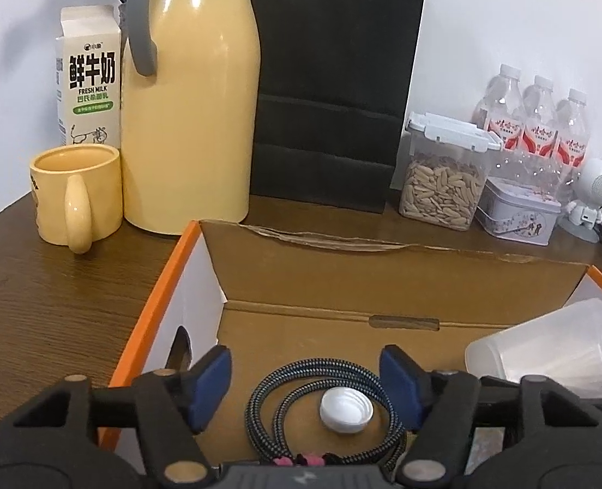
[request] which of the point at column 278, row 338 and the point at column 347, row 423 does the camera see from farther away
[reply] The point at column 278, row 338.
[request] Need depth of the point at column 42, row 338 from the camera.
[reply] 24.3 cm.
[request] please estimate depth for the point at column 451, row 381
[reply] 9.5 cm.
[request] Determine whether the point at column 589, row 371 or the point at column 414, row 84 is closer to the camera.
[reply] The point at column 589, row 371.
